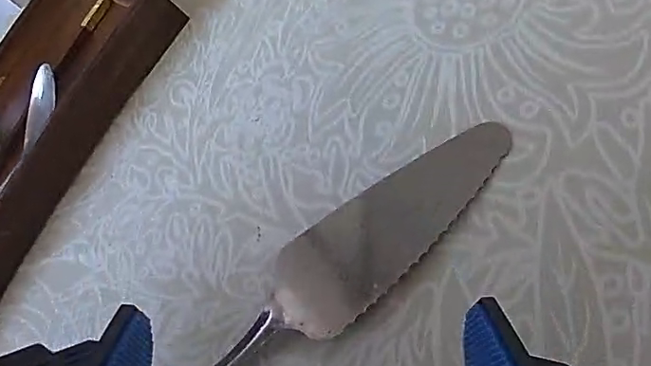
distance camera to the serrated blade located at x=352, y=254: 16.6 centimetres
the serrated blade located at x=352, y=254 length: 8.8 centimetres
